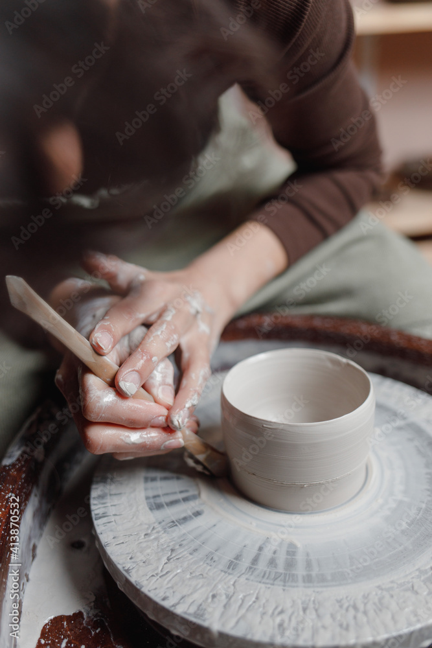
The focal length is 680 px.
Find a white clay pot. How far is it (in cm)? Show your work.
Pixel: (298, 428)
Opposite edges: (287, 348), (308, 510)
Size in pixels = √((308 − 287)² + (510 − 348)²) = 163 px
Real size ≈ 10.2 cm
Distance from the camera = focal length × real size / size in pixels = 680 × 10.2 / 163 = 42.6 cm
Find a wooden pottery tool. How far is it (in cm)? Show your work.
Pixel: (105, 368)
Opposite edges: (6, 280), (225, 473)
Size in pixels = √((225 − 6)² + (473 − 280)²) = 292 px
Real size ≈ 17.2 cm
Distance from the camera = focal length × real size / size in pixels = 680 × 17.2 / 292 = 40.1 cm
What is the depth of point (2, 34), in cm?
36.3
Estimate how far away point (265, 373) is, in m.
0.495
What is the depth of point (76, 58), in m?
0.396
